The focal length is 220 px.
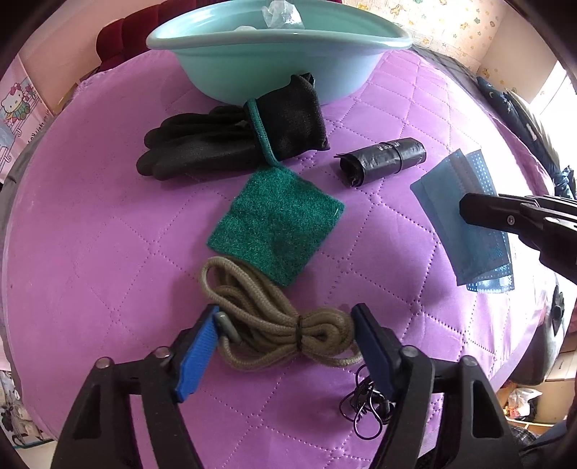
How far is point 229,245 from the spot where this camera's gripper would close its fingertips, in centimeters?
5.0

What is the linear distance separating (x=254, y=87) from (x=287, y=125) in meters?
0.058

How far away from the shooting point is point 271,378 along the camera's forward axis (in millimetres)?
117

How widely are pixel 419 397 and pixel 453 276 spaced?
13.2cm

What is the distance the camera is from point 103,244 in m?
0.136

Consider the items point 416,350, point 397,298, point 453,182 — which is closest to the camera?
point 416,350

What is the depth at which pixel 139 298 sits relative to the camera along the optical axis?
0.417 ft

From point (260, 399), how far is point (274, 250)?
0.305 ft

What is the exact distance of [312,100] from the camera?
120mm

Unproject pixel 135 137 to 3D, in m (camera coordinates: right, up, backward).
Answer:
(-0.155, 0.116, -0.170)

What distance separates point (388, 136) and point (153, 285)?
237mm

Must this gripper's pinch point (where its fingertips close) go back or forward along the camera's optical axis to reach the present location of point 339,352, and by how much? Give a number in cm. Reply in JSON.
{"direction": "back", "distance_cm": 3.3}

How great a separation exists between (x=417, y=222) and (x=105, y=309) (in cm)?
24.7

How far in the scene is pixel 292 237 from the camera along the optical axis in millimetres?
133

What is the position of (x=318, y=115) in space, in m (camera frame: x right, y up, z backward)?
(0.022, 0.088, -0.124)

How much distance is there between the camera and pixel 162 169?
132mm

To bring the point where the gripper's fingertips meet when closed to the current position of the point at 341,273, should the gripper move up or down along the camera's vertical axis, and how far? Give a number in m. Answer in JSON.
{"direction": "up", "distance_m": 0.019}

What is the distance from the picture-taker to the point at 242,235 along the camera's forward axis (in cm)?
13.6

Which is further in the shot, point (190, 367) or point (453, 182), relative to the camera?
point (453, 182)

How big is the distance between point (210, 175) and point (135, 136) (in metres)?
0.116

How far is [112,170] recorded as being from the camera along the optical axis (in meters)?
0.157

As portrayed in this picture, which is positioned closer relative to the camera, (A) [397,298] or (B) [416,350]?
(B) [416,350]

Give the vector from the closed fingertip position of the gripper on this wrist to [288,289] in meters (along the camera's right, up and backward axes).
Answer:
(0.003, 0.010, -0.004)

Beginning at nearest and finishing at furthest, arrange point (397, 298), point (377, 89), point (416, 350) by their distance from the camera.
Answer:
point (416, 350) < point (397, 298) < point (377, 89)

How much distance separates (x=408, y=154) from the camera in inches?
5.68

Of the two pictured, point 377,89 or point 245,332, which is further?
point 377,89

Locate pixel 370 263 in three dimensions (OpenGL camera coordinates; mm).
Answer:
(57, -9, -141)
